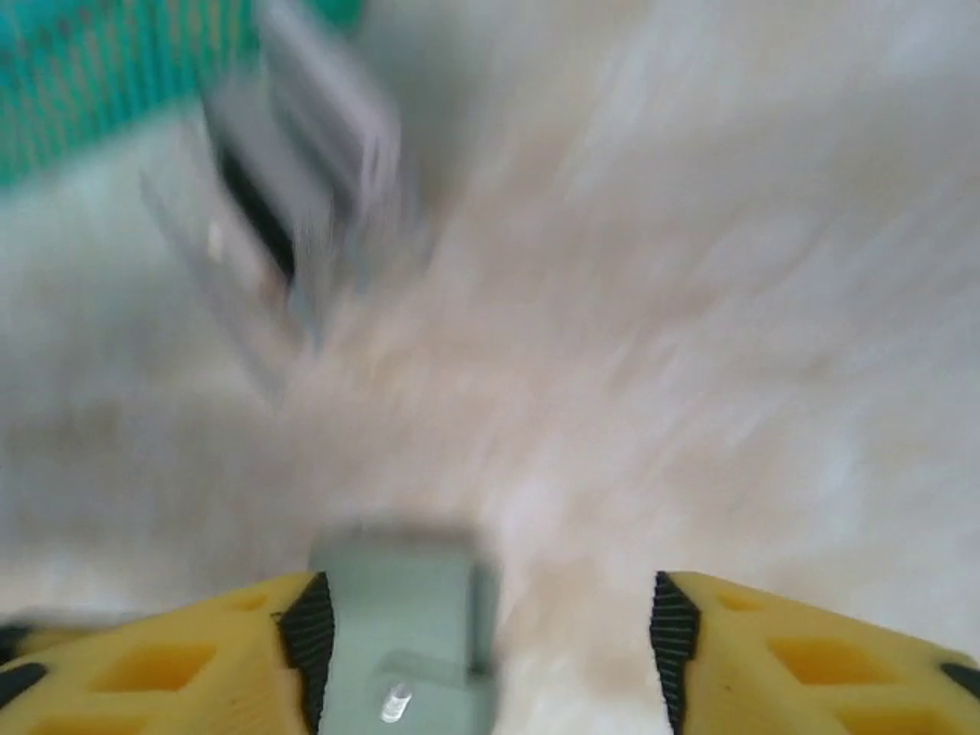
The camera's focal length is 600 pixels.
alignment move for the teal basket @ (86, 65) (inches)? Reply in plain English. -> Lining the jaws up with the teal basket requires a translation of 6.9 inches left and 3.2 inches up.
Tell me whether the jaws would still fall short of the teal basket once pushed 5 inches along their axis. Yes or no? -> Yes
